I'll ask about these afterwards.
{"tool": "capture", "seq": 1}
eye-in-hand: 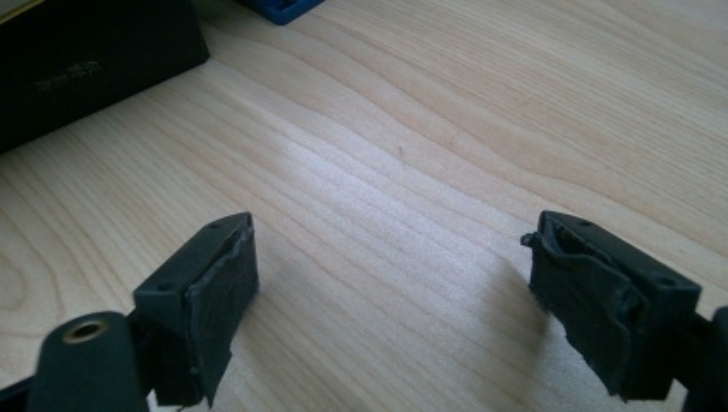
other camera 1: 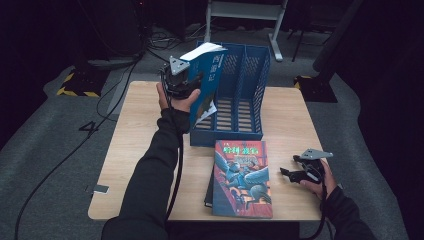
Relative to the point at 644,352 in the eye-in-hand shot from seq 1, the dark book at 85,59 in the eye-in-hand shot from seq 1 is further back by 0.05m.
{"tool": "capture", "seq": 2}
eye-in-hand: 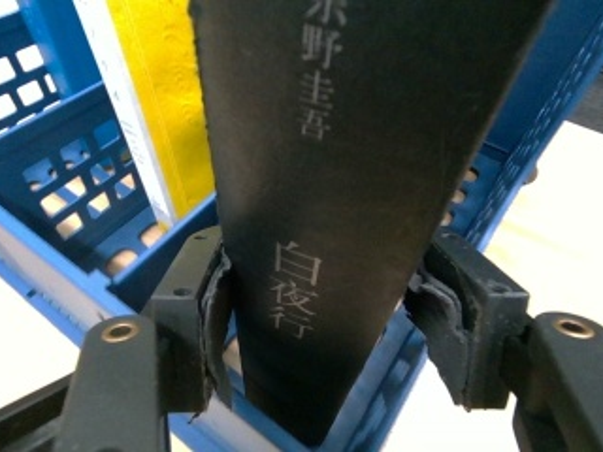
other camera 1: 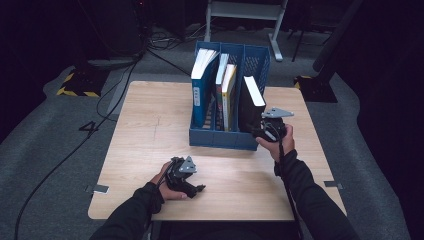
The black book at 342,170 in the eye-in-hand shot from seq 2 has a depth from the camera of 0.05m.
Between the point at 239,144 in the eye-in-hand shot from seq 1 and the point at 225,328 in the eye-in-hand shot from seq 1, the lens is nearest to the point at 225,328 in the eye-in-hand shot from seq 1.
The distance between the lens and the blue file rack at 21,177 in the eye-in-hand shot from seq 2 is 0.16m.
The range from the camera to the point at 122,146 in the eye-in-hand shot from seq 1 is 0.12m.
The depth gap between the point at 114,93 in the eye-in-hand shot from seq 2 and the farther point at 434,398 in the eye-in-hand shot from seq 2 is 0.05m.
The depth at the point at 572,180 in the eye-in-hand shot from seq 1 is 0.12m.
